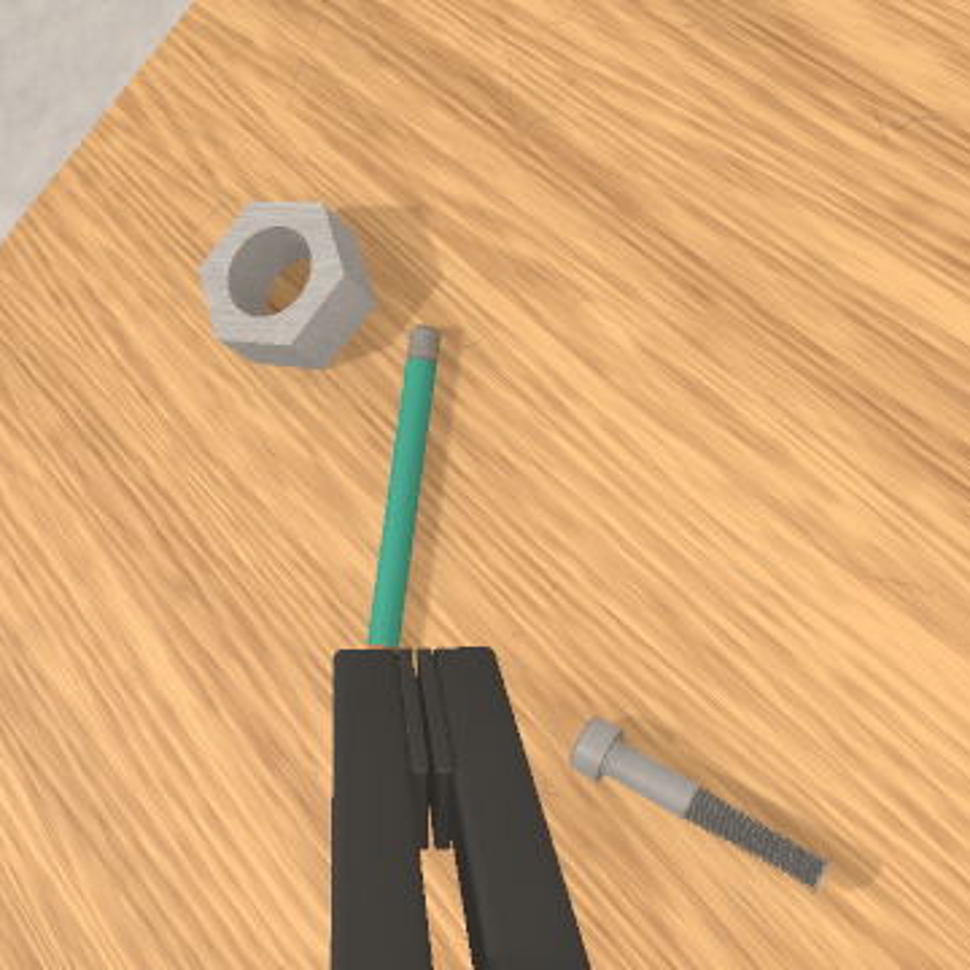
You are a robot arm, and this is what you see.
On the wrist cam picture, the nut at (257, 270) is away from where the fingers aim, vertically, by 4.4 cm up.
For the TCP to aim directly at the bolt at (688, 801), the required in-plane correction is 5.9 cm to the right and 4.8 cm down.
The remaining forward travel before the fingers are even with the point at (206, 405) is 14.7 cm.
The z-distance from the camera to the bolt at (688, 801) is 21.5 cm.
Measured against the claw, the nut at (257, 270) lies left.
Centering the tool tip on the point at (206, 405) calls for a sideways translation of 4.9 cm to the left.
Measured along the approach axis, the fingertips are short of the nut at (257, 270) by 15.0 cm.
